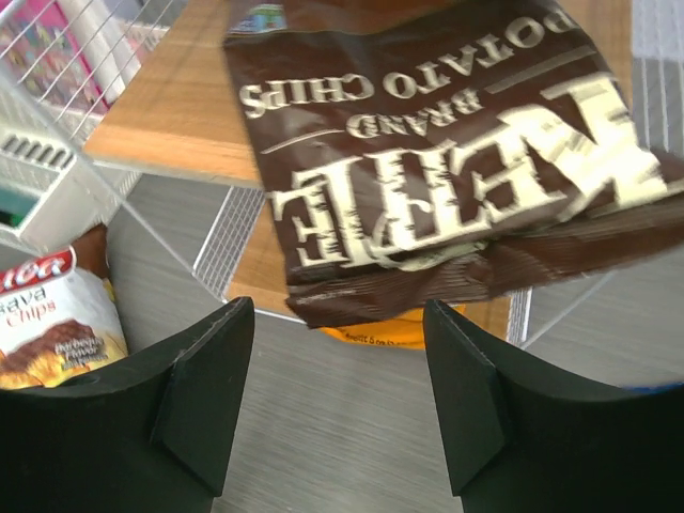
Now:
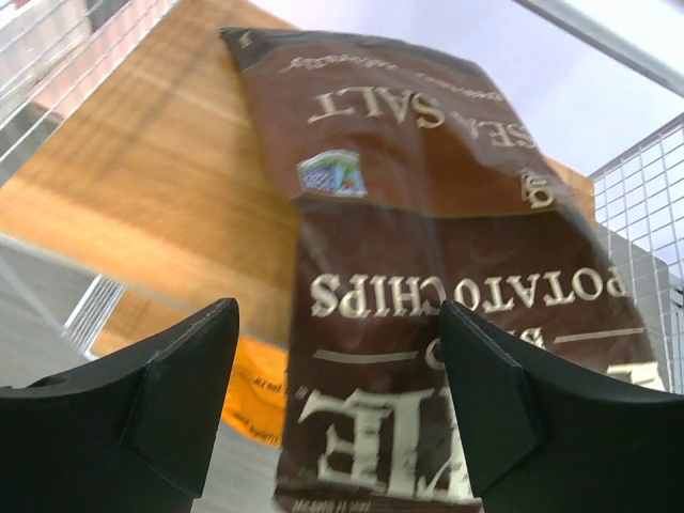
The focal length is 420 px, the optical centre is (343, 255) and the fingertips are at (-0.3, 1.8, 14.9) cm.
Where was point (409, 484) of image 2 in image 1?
[362, 243]
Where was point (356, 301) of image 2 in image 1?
[276, 98]
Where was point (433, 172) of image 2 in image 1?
[363, 7]
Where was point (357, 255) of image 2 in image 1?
[276, 67]
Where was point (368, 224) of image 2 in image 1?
[288, 47]
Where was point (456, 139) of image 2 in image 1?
out of view
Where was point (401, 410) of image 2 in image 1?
[332, 175]
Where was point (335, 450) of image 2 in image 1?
[305, 237]
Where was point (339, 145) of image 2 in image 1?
[264, 3]
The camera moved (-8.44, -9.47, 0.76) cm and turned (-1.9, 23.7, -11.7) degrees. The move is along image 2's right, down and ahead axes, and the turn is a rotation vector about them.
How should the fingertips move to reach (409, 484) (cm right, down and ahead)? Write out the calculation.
In image 1: (362, 243)
Lens distortion: small
With the camera's turn undone = (362, 243) rotated by (1.9, -23.7, 11.7) degrees = (186, 213)
Disparity in y = 213 - 484 = -271 px
Pixels from centre = 213 - 255 = -42 px
Depth = (focal length × move down - pixels from centre × move ahead) / disparity = (420 × (-9.47) - (-42) × 0.76) / (-271) = (-3977.4 - (-31.92)) / (-271) = -3945.48 / (-271) = 14.6 cm
Right of the camera = (x - centre x) × depth / focal length = (409 - 343) × 14.6 / 420 = 2.3 cm
Down from the camera = (y - centre y) × depth / focal length = (484 - 255) × 14.6 / 420 = 8.0 cm
From the fingertips = (right, down, depth) - fingertips = (2.3, 8.0, 14.6) - (-0.3, 1.8, 14.9) = (2.6, 6.2, -0.3) cm
Between the fingers? no
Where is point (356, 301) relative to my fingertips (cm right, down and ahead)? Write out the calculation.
In image 1: (276, 98)
Lens distortion: small
With the camera's turn undone = (276, 98) rotated by (1.9, -23.7, 11.7) degrees = (116, 24)
Disparity in y = 24 - 301 = -277 px
Pixels from centre = 24 - 255 = -231 px
Depth = (focal length × move down - pixels from centre × move ahead) / disparity = (420 × (-9.47) - (-231) × 0.76) / (-277) = (-3977.4 - (-175.56)) / (-277) = -3801.84 / (-277) = 13.7 cm
Right of the camera = (x - centre x) × depth / focal length = (356 - 343) × 13.7 / 420 = 0.4 cm
Down from the camera = (y - centre y) × depth / focal length = (301 - 255) × 13.7 / 420 = 1.5 cm
From the fingertips = (right, down, depth) - fingertips = (0.4, 1.5, 13.7) - (-0.3, 1.8, 14.9) = (0.7, -0.3, -1.2) cm
Between the fingers? maybe
